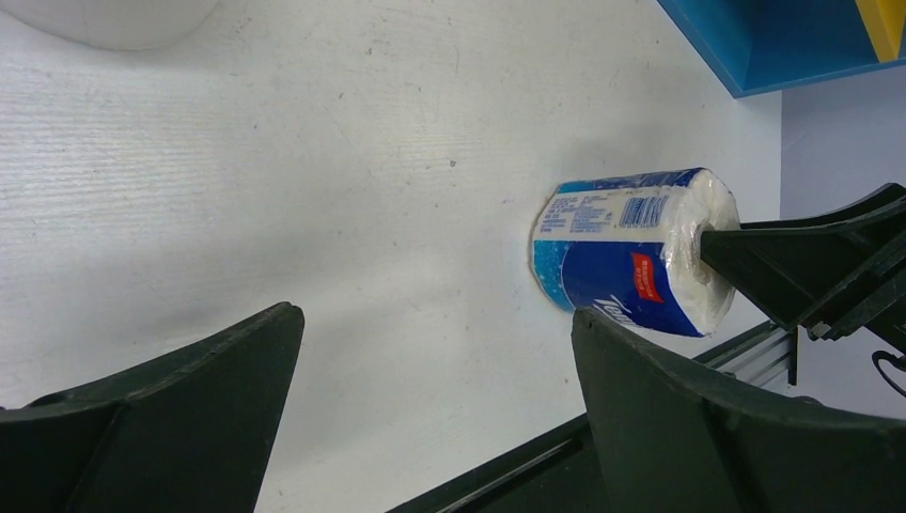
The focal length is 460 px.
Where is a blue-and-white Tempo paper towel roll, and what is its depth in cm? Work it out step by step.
Pixel: (618, 264)
Edge pixels: (532, 241), (699, 252)
Size in the image = sqrt((699 - 532)^2 + (252 - 241)^2) = 167 px
Real size ≈ 11.4 cm
Depth = focal length * real size / size in the image = 460 * 11.4 / 167 = 31.4 cm
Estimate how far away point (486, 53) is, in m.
0.325
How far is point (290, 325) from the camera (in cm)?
14.0
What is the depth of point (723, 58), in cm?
50.1
